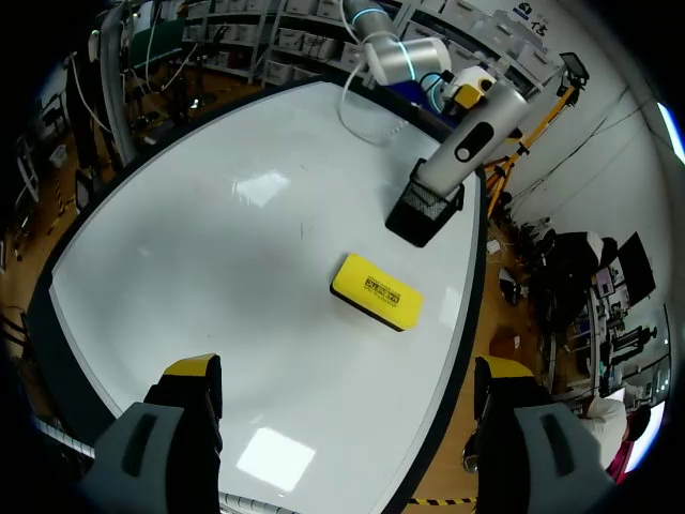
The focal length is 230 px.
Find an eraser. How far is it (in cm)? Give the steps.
Pixel: (377, 292)
Edges: (337, 269), (419, 318)
Apparent size = sqrt((419 - 337)^2 + (318 - 269)^2) = 96 px
Physical size: about 11.9 cm
Depth = focal length * physical size / apparent size = 230 * 11.9 / 96 = 28.5 cm
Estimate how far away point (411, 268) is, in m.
0.32
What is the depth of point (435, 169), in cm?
24.3
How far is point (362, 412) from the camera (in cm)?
21.0
